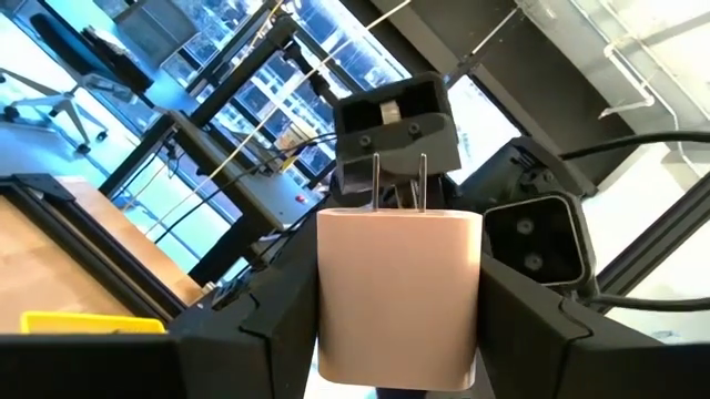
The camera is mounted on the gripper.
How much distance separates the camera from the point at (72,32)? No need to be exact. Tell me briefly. About 1.6 m from the camera.
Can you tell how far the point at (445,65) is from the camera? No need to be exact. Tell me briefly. Approximately 3.1 m.
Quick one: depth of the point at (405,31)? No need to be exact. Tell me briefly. It's 3.1 m away.
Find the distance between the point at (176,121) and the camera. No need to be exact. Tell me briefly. The point at (176,121) sits about 1.0 m away.
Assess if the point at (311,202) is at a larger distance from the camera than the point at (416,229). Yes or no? Yes
